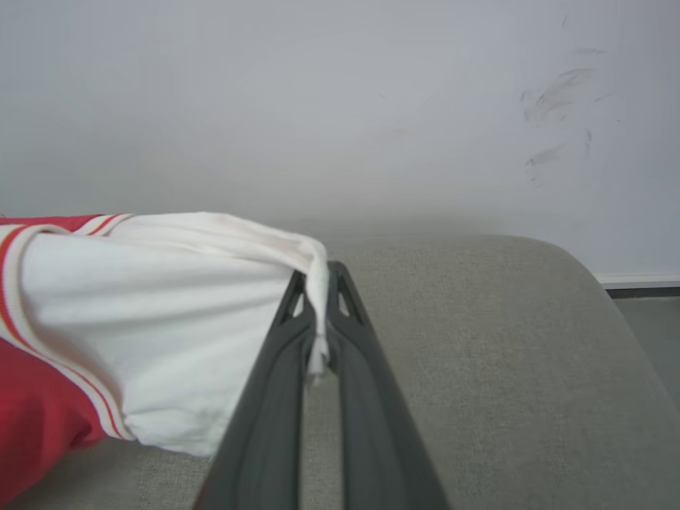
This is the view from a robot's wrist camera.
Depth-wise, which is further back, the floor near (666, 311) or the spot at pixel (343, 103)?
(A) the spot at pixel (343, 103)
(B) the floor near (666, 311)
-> B
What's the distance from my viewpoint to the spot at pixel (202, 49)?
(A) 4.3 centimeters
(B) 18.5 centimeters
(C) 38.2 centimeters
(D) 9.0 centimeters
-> C
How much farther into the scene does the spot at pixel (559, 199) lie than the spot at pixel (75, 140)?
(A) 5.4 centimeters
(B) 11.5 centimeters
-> B
